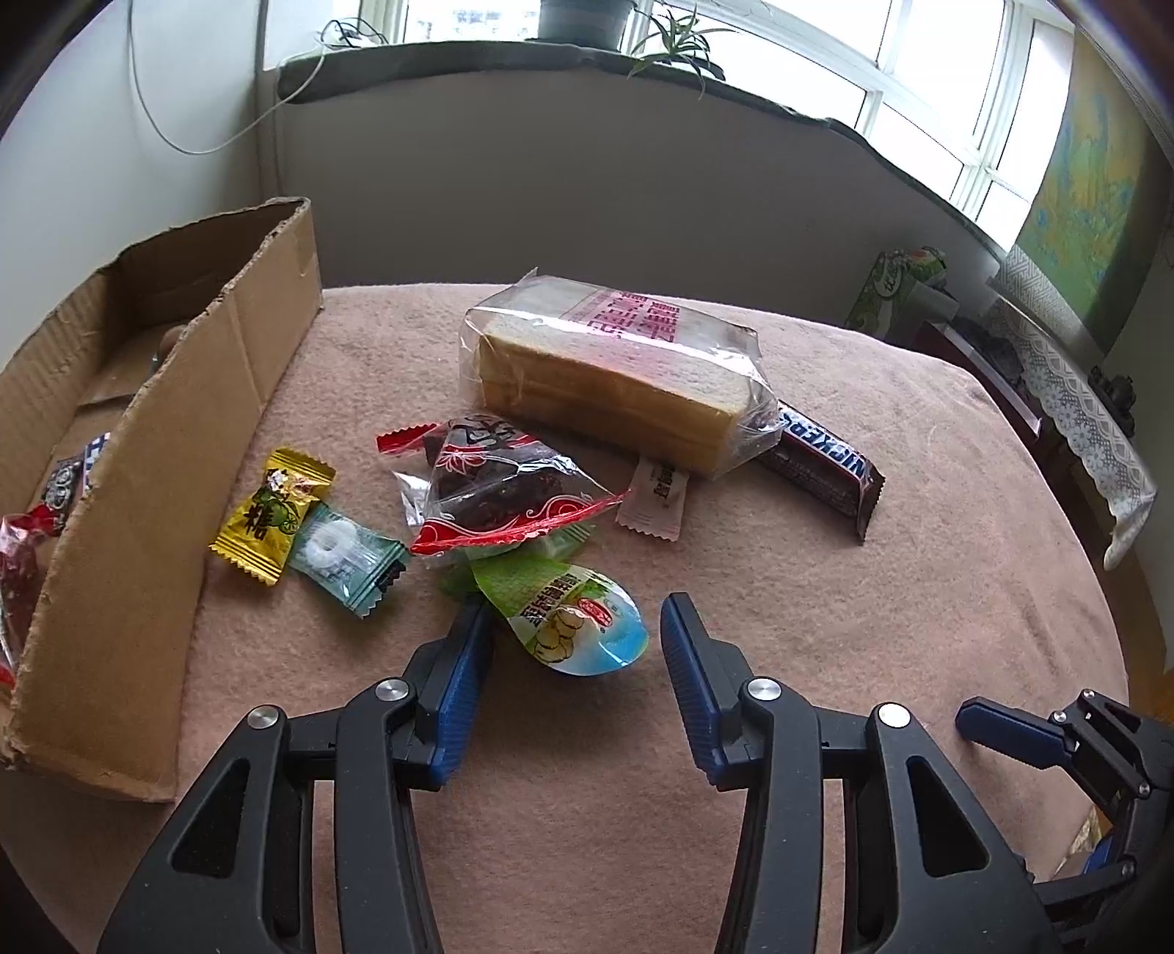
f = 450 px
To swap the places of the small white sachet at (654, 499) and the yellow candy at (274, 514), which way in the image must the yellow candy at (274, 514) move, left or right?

right

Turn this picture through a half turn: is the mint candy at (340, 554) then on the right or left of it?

right

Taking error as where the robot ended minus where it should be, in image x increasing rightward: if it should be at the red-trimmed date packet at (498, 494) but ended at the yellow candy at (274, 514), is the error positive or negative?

negative

